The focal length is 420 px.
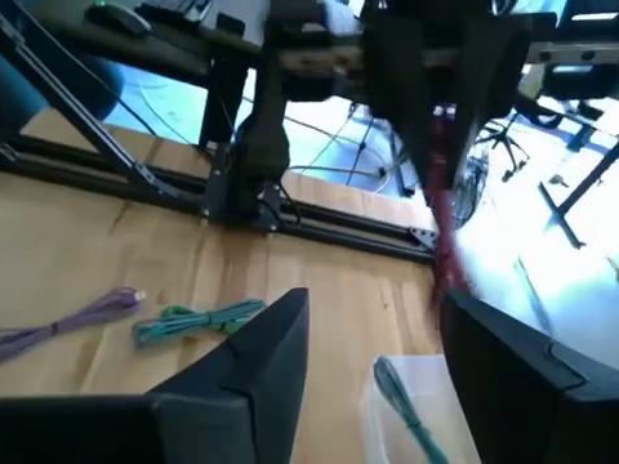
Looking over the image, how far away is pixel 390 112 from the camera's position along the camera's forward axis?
0.684ft

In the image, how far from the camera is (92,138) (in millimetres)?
590

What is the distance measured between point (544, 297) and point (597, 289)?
1.754 ft

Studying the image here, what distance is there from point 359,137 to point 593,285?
179.7cm

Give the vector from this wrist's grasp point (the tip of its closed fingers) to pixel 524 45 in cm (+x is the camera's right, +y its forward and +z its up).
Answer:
(7.8, 7.2, 10.3)

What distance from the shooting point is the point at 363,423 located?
1.697 feet

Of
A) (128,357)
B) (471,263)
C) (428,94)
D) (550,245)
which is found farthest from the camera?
(550,245)

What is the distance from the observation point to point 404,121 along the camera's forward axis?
0.624ft

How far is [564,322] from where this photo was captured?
7.024 feet

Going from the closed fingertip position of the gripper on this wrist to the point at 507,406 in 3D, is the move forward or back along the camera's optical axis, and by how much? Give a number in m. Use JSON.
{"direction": "back", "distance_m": 0.038}

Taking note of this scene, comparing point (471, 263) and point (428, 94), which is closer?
point (428, 94)

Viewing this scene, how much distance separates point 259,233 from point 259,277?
0.093 m

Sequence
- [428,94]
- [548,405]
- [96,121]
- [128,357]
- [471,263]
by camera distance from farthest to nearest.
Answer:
[471,263], [96,121], [128,357], [428,94], [548,405]

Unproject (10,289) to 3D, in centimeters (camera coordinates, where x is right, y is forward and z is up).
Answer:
(-34.6, 50.7, -6.7)

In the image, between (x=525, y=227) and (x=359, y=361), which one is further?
(x=525, y=227)

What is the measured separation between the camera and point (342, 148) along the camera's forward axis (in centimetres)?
268.8

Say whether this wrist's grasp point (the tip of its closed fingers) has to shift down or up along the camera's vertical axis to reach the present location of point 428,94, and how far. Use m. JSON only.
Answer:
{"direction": "up", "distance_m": 0.081}

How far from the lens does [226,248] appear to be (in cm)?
65.7

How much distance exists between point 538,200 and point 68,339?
11.121 ft

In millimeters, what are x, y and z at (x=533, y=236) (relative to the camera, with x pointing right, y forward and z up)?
(1517, 2712, -30)

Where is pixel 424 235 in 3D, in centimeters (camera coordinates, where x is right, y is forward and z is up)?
(22.7, 80.2, -0.6)

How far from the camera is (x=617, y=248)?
2920 mm

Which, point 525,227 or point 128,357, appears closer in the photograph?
point 128,357

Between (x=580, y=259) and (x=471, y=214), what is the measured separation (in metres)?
0.970

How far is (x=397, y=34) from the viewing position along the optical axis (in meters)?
0.189

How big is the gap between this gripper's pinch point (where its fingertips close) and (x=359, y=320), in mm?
540

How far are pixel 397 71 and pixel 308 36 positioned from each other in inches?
2.30
